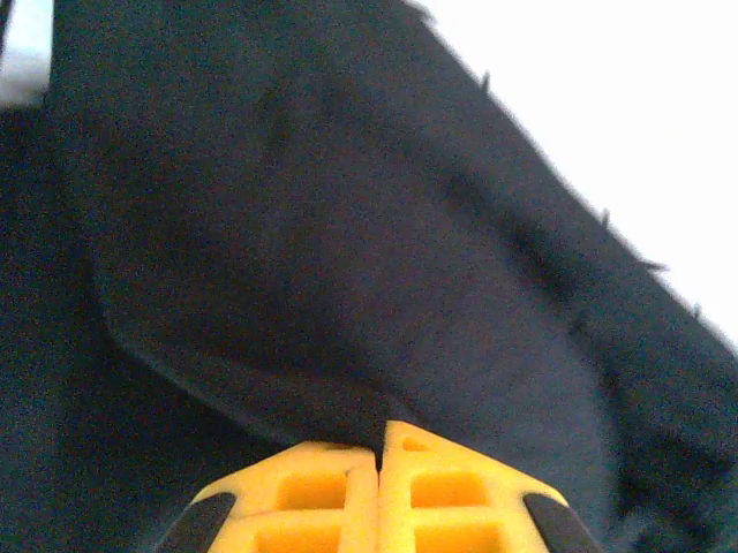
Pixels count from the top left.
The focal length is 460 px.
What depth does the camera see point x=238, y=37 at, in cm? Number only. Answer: 16.9
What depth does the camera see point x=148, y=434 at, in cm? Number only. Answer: 14.1
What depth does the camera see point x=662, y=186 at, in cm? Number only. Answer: 30.9
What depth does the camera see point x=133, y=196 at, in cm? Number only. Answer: 14.7
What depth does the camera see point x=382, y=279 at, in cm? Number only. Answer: 18.9
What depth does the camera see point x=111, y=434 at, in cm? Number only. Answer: 13.6
